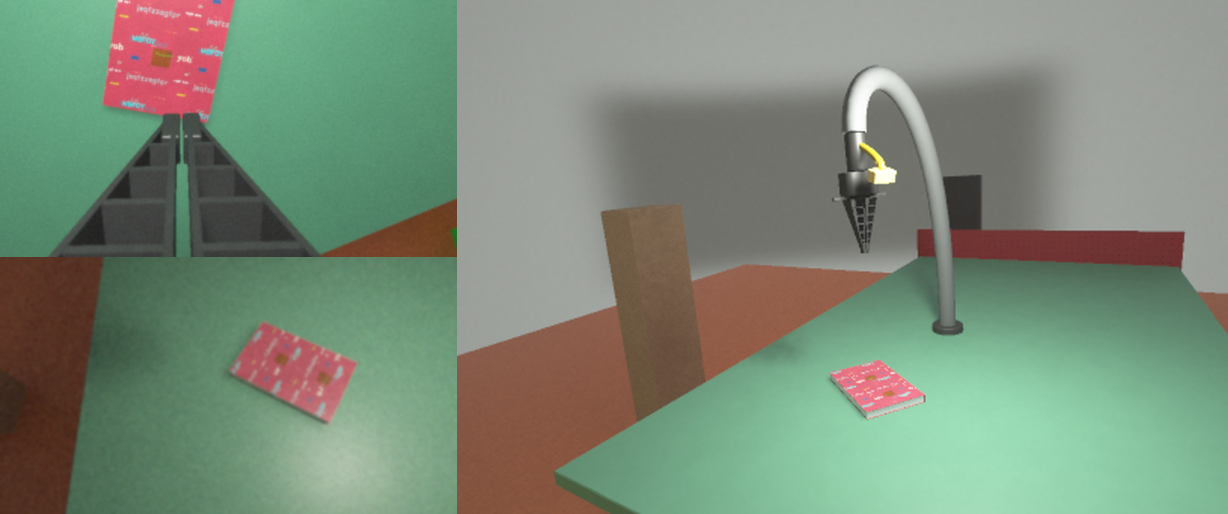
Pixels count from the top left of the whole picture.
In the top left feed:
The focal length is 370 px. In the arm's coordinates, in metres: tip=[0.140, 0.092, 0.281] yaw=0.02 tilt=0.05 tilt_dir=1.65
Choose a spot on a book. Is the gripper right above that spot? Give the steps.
Book: at (169, 30)
Where the gripper would land: (181, 27)
Error right in the picture ≈ -0.014 m
Error up in the picture ≈ -0.005 m
Picture right, in the arm's axes = (cos(yaw), sin(yaw)) = (cos(0.02), sin(0.02)) = (1.000, 0.020)
Picture up, in the arm's axes = (-sin(yaw), cos(yaw)) = (-0.020, 1.000)
Move = error right · picture right + error up · picture up = -0.014 · (1.000, 0.020) + (-0.005) · (-0.020, 1.000) = (-0.014, -0.005) m
New position = tip + move = (0.140, 0.092) + (-0.014, -0.005) = (0.126, 0.087) m
Distance to move = √((-0.014)² + (-0.005)²) = 0.015 m
Lined up (within 0.02 m)? 0.015 < 0.02, so yes
